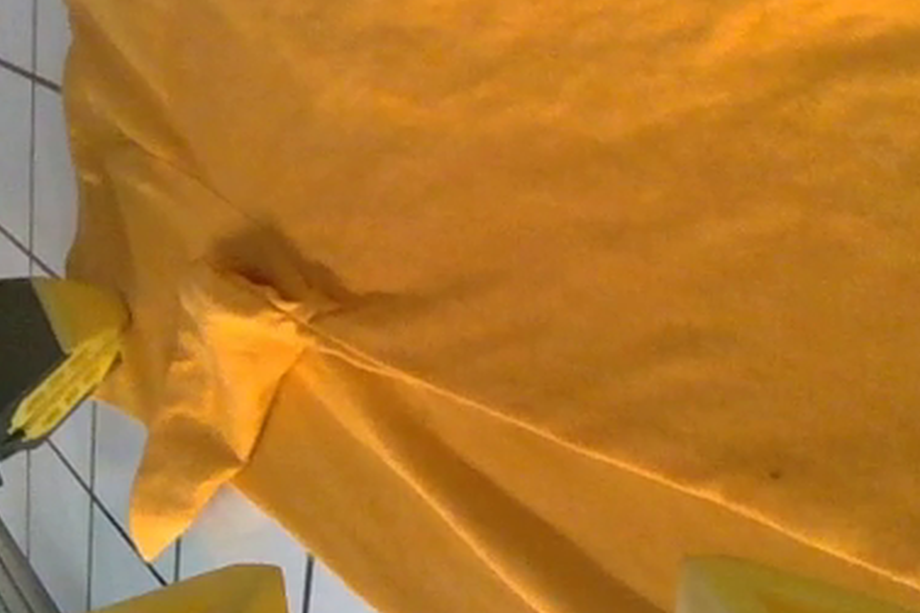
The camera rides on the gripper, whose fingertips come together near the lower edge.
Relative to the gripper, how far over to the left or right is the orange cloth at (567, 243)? Just about 22 mm right.
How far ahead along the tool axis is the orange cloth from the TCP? It's 135 mm.
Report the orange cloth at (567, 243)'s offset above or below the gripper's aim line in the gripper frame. You'd move 26 mm down.
